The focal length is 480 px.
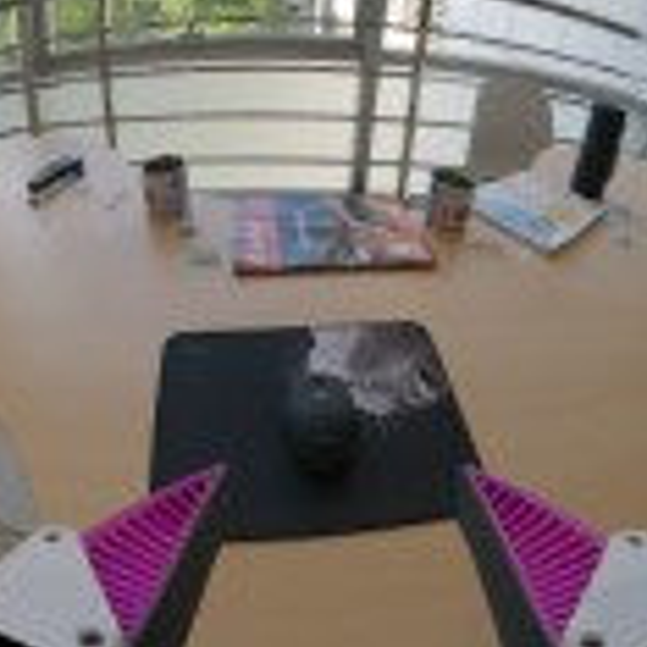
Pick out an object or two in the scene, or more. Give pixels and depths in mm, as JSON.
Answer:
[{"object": "colourful flat magazine", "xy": [329, 229], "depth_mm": 706}, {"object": "open book", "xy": [544, 218], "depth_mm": 771}, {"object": "pale wooden table", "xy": [58, 334], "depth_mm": 517}]

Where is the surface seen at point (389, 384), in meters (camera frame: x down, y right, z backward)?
(0.062, 0.067, -0.490)

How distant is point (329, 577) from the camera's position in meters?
0.34

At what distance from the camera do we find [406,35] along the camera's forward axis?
5.566 feet

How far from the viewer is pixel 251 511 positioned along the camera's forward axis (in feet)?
1.23

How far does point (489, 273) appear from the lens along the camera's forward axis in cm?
65.2

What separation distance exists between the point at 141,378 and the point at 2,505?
99.7cm

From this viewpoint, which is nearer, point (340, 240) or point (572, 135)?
point (340, 240)

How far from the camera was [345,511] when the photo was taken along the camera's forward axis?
1.253ft

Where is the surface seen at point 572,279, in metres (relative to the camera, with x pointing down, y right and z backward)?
(-0.063, 0.373, -0.658)

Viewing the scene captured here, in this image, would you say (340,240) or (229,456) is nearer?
(229,456)

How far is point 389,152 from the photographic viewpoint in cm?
204.6

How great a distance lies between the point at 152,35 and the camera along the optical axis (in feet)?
5.34

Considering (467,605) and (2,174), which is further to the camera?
(2,174)

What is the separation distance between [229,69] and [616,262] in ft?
5.38

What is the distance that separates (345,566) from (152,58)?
1999mm

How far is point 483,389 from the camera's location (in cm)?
49.3

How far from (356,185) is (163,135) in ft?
2.96
